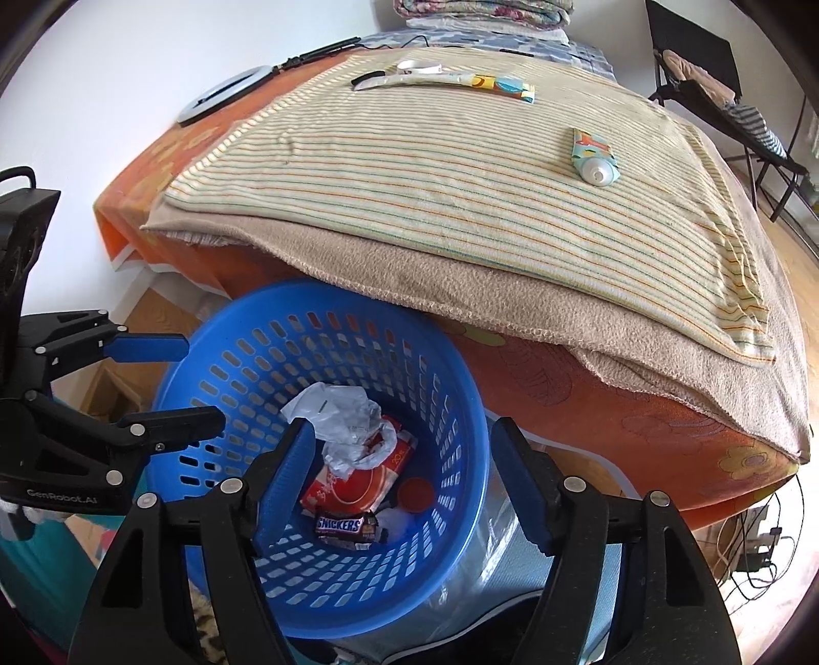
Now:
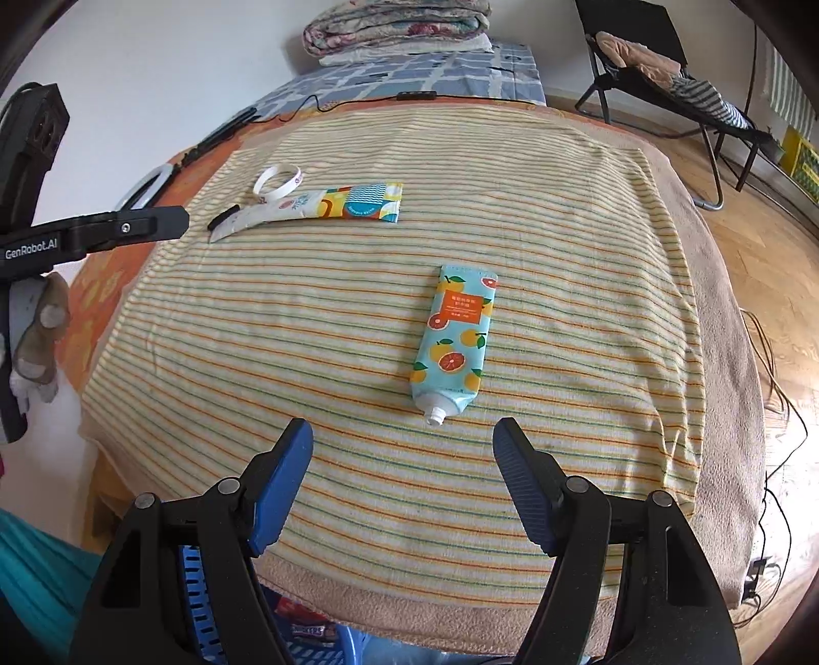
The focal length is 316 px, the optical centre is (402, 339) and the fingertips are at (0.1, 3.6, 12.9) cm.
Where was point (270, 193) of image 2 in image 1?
[416, 69]
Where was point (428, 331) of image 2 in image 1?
[577, 145]
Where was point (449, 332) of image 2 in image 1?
[592, 149]
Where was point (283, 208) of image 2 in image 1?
[438, 76]
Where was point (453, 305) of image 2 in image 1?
[589, 140]
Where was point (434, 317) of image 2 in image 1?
[579, 141]
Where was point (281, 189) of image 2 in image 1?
[427, 69]
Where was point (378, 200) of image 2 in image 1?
[519, 87]
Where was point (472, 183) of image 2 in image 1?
[582, 101]
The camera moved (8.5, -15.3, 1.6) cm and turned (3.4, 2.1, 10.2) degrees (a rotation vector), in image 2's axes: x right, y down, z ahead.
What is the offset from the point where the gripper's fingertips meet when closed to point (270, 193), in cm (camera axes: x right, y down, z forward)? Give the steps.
Same point in image 1: (416, 69)
Lens distortion: too large to triangulate
Depth: about 27.0 cm
Right of the camera: about -13.2 cm
Down from the camera: about -14.6 cm
Offset = (right, down, depth) - fingertips = (-13.2, -14.6, 27.0) - (0.1, 3.6, 12.9) = (-13.3, -18.2, 14.1) cm
Would closing now pinch that exact spot? no
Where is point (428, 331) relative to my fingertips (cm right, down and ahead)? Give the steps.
Same point in image 1: (577, 145)
Lens distortion: too large to triangulate
Depth: about 17.6 cm
Right of the camera = (x - centre x) * depth / focal length = (428 - 402) * 17.6 / 316 = 1.4 cm
Down from the camera = (y - centre y) * depth / focal length = (331 - 339) * 17.6 / 316 = -0.4 cm
Offset = (right, down, depth) - fingertips = (1.4, -0.4, 17.6) - (0.1, 3.6, 12.9) = (1.3, -4.0, 4.7) cm
Would closing now pinch that exact spot? no
